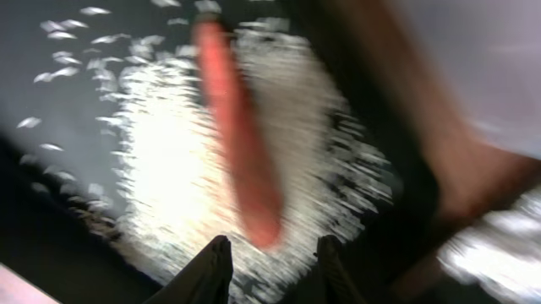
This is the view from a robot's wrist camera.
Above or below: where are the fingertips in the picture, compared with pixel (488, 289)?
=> above
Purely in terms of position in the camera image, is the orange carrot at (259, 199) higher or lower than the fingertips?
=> higher
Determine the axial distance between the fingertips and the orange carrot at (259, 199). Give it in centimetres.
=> 5.2 cm
